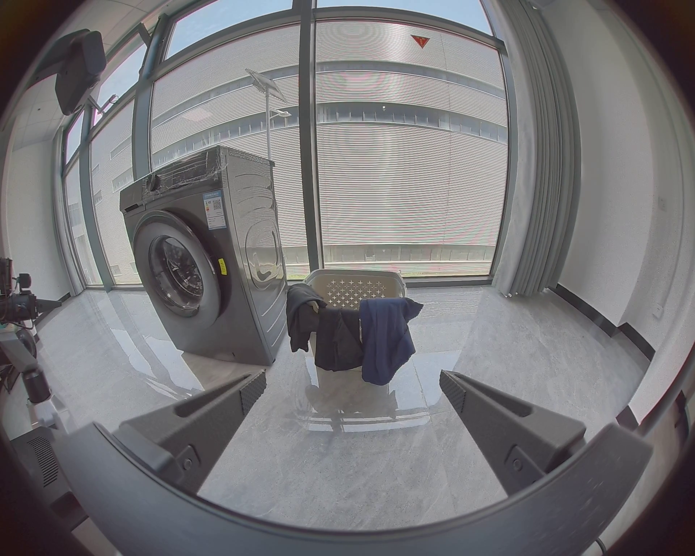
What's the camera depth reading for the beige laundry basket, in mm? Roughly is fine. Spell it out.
Eight hundred fifty millimetres.

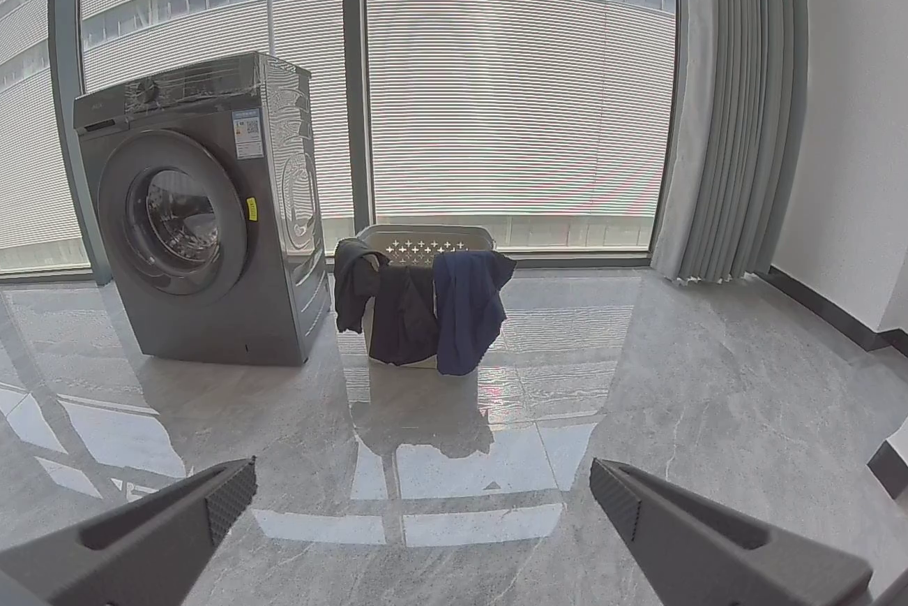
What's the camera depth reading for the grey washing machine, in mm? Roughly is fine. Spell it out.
Seven hundred thirty-four millimetres.

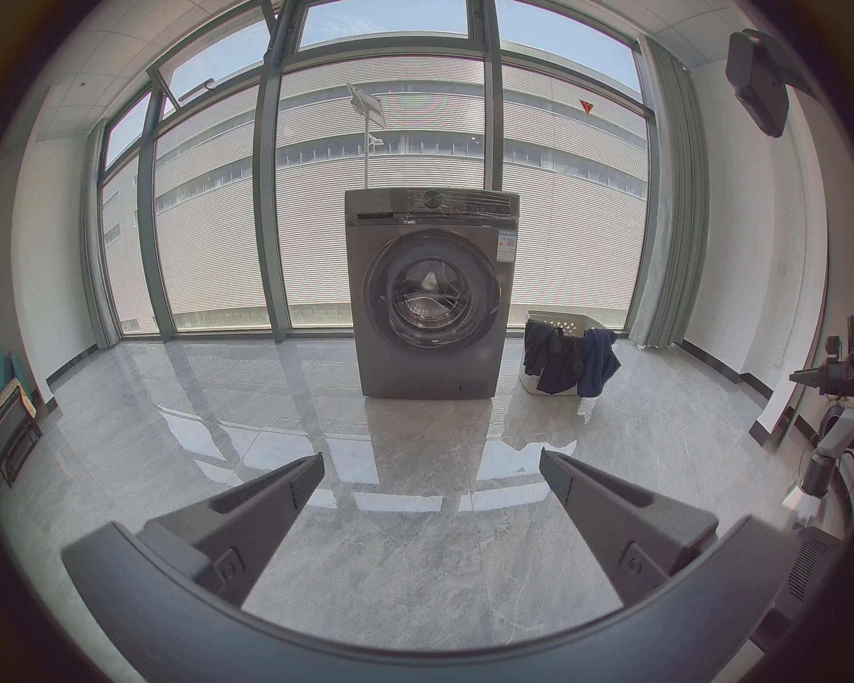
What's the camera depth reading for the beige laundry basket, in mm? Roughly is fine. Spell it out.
One thousand one hundred eleven millimetres.

